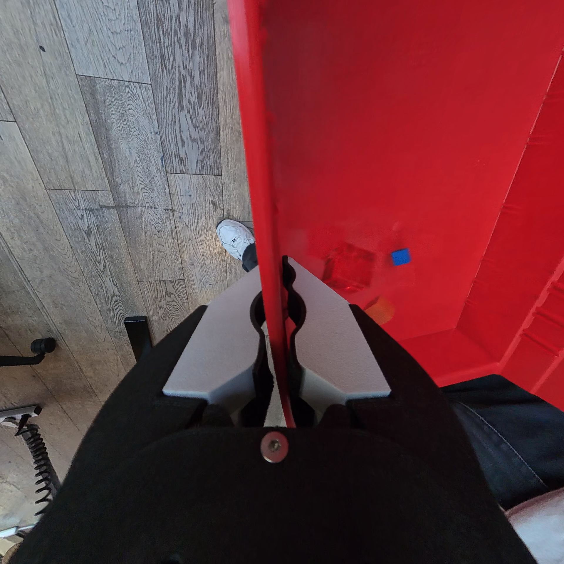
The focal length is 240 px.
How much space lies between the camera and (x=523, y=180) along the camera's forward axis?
171 mm

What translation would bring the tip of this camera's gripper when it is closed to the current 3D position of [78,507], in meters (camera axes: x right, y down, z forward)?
(-0.038, 0.057, -0.108)

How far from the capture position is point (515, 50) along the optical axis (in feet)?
0.45

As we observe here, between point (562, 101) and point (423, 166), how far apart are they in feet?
0.27

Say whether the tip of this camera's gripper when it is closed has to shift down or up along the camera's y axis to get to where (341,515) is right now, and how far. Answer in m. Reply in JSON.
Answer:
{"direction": "down", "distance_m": 0.055}

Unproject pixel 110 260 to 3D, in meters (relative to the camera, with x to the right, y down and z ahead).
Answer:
(-0.604, -0.076, 0.835)

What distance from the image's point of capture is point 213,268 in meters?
0.94

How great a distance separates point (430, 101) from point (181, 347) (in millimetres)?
189

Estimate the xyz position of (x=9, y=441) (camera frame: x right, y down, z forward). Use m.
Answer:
(-1.409, 0.826, 1.225)

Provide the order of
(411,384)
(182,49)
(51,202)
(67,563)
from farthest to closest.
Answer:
(51,202), (182,49), (411,384), (67,563)

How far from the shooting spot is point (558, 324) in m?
0.17

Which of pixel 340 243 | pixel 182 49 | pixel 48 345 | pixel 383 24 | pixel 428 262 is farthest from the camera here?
pixel 48 345

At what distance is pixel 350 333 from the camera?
83 mm

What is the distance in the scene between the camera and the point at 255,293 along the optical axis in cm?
10.2

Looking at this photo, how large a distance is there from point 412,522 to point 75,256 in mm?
1057

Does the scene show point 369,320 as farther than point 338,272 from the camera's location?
No

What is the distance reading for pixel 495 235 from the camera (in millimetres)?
196

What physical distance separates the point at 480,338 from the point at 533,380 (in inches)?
1.73

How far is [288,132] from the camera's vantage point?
135 millimetres

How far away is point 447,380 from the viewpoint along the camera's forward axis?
207 millimetres

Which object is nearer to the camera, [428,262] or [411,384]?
[411,384]

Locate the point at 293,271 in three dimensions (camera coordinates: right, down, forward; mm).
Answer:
(6, -5, 118)

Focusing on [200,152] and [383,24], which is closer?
[383,24]

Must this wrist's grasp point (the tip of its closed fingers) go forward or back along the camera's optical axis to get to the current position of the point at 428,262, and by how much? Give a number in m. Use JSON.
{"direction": "forward", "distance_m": 0.049}

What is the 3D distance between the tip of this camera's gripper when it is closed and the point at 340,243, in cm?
5.2

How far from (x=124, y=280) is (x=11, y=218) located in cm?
33.5

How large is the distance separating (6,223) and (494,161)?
1.12 metres
